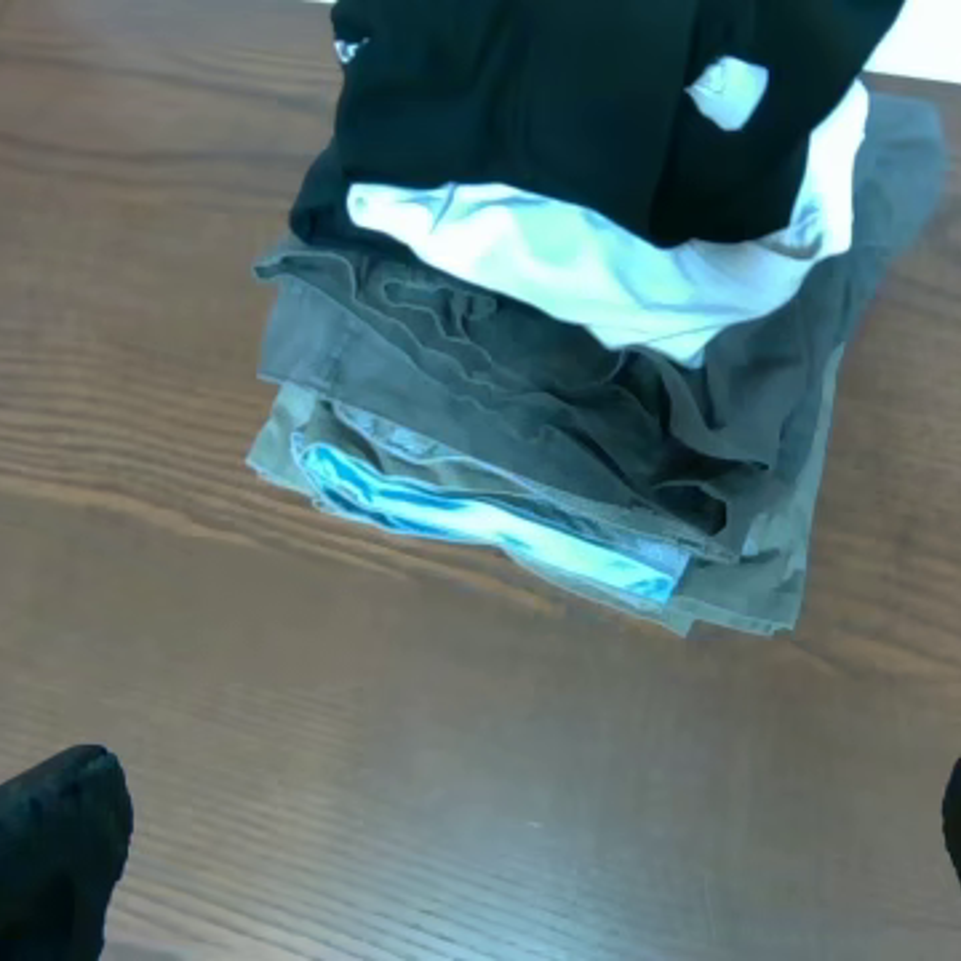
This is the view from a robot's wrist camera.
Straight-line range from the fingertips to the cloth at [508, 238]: 30.5 centimetres.
